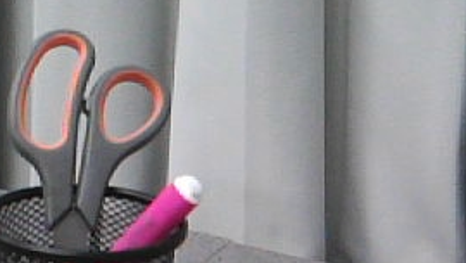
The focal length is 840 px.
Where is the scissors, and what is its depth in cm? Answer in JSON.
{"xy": [73, 198], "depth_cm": 40.6}
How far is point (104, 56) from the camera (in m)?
0.65
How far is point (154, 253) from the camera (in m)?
0.35
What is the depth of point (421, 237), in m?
0.64
